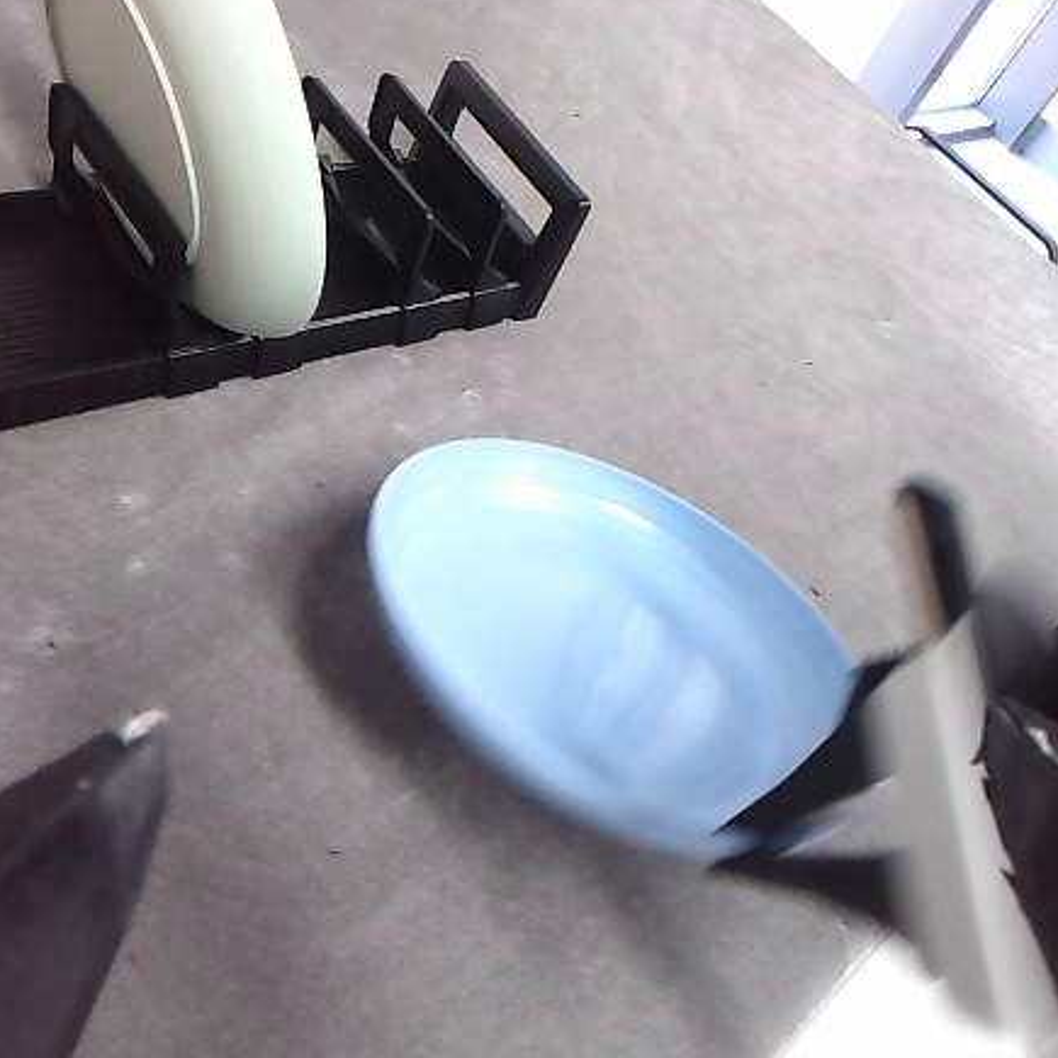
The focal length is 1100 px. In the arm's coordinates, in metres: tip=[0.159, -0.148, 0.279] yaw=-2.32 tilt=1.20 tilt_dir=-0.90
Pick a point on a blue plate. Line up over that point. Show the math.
Blue plate: at (621, 655)
Spot straight below the gripper: below the picture
Error right in the picture ≈ 0.108 m
Error up in the picture ≈ 0.213 m
Picture right, in the arm's axes = (cos(yaw), sin(yaw)) = (cos(-2.32), sin(-2.32)) = (-0.681, -0.732)
Picture up, in the arm's axes = (-sin(yaw), cos(yaw)) = (0.732, -0.681)
Move = error right · picture right + error up · picture up = 0.108 · (-0.681, -0.732) + 0.213 · (0.732, -0.681) = (0.082, -0.224) m
Goal = tip + move = (0.159, -0.148) + (0.082, -0.224) = (0.241, -0.372) m
Length of the move = √(0.082² + (-0.224)²) = 0.239 m
Lined up to begin with (within 0.02 m)? 0.239 ≥ 0.02, so no
